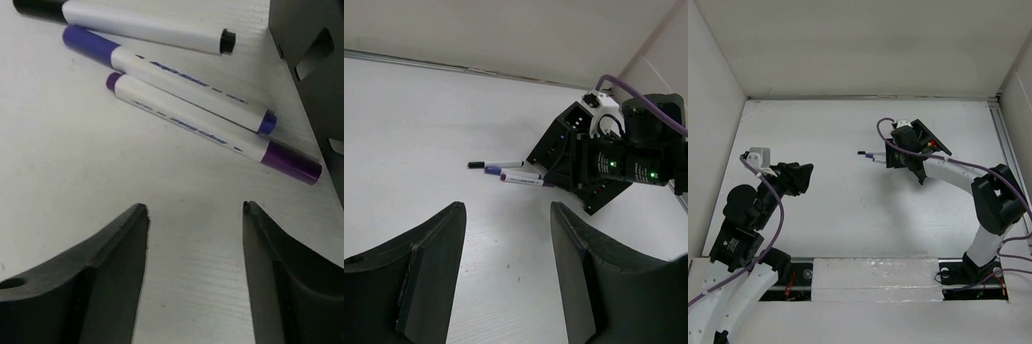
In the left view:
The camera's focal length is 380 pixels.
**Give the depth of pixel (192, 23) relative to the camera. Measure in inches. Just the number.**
7.5

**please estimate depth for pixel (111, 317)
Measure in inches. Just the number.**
3.6

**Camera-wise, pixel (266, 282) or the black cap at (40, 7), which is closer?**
pixel (266, 282)

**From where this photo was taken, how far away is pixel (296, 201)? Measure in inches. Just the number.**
7.8

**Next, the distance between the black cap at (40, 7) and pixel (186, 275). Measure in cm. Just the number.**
16.7

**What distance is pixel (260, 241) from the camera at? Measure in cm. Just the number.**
10.2

